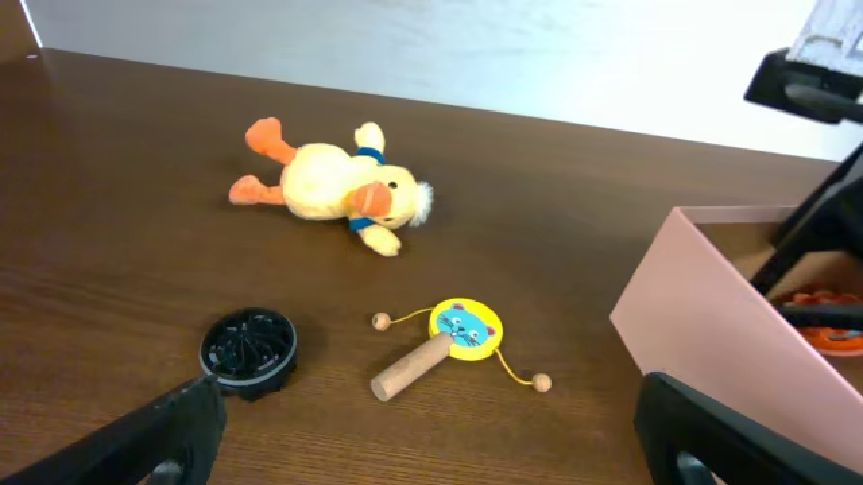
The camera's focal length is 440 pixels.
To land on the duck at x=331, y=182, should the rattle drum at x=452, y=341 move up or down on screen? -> up
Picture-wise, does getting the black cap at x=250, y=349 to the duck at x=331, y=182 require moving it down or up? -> up
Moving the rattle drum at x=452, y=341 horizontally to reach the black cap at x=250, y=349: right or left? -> left
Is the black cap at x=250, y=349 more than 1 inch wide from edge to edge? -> Yep.
